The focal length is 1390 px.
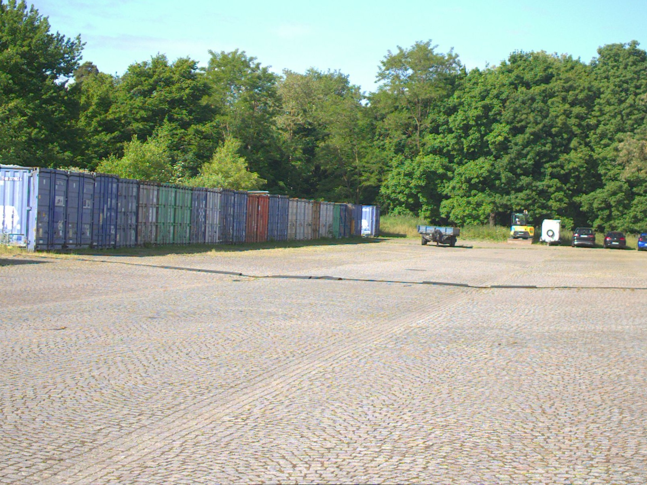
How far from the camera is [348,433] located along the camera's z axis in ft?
33.7

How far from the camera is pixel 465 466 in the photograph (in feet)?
29.3

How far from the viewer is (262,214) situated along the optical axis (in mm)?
69588

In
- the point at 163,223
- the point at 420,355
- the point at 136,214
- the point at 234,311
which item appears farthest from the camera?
the point at 163,223

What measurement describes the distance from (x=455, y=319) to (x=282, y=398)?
10962 mm

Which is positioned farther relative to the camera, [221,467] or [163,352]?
[163,352]

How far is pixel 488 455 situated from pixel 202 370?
16.9ft

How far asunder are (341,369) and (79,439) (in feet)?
17.5

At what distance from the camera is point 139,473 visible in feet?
28.4

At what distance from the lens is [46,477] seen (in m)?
8.38

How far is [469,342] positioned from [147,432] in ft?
29.6

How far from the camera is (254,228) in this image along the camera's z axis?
2695 inches

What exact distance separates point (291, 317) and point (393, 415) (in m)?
10.2

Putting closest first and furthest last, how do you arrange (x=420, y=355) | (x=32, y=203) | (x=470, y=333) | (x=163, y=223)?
(x=420, y=355)
(x=470, y=333)
(x=32, y=203)
(x=163, y=223)

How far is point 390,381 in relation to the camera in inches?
538

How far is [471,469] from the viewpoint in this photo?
8883 mm

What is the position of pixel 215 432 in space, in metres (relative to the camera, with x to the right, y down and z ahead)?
(-0.81, 1.41, 10.34)

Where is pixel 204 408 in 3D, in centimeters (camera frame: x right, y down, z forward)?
(-100, 139, 1165)

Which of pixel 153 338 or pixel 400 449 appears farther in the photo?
pixel 153 338

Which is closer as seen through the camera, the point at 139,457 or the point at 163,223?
the point at 139,457

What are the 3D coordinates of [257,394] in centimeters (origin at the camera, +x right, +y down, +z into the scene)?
(-60, 138, 1265)

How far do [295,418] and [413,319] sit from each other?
11.6m

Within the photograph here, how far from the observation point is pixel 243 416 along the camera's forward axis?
37.0 ft
